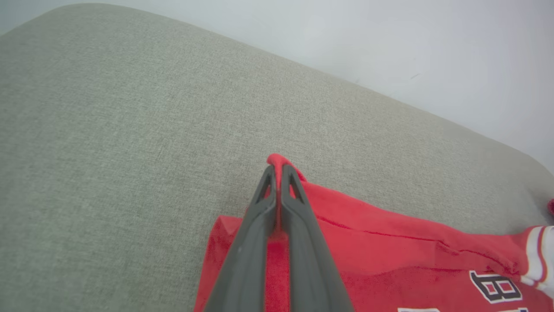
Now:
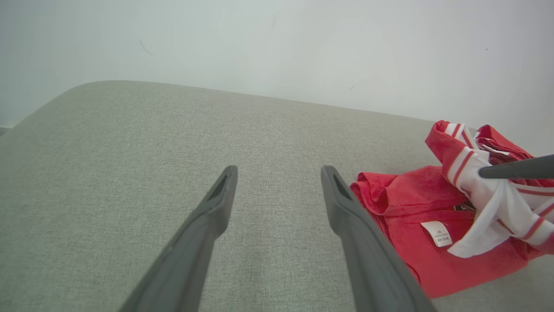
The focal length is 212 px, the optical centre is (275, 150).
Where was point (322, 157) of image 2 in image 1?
[393, 199]
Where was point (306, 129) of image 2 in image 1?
[371, 143]
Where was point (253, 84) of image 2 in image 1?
[297, 44]
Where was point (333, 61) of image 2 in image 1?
[410, 37]
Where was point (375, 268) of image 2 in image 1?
on the gripper
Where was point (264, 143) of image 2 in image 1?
[315, 161]
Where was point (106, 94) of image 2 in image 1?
[99, 29]
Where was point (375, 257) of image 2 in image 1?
on the gripper
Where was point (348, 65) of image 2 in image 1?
[426, 46]
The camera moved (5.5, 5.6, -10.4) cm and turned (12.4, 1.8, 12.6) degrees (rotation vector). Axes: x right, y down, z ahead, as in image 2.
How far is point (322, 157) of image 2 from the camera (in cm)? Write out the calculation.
Same point in image 1: (393, 199)
Lens distortion: small
Without the rotation = (393, 199) rotated by (-12.4, -1.8, -12.6) degrees = (405, 220)
Disparity in x = 405 − 322 = 83 px
Pixels from centre = 405 − 275 = 130 px
Depth = (focal length × move right − pixels from centre × move ahead) ÷ disparity = (212 × 5.5 − 130 × (-10.4)) ÷ 83 = (1166 − (-1352)) ÷ 83 = 2518 ÷ 83 = 30.3 cm
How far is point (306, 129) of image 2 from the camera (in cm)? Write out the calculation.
Same point in image 1: (371, 143)
Lens distortion: small
Without the rotation = (371, 143) rotated by (-12.4, -1.8, -12.6) degrees = (365, 169)
Disparity in x = 365 − 306 = 59 px
Pixels from centre = 365 − 275 = 90 px
Depth = (focal length × move right − pixels from centre × move ahead) ÷ disparity = (212 × 5.5 − 90 × (-10.4)) ÷ 59 = (1166 − (-936)) ÷ 59 = 2102 ÷ 59 = 35.6 cm
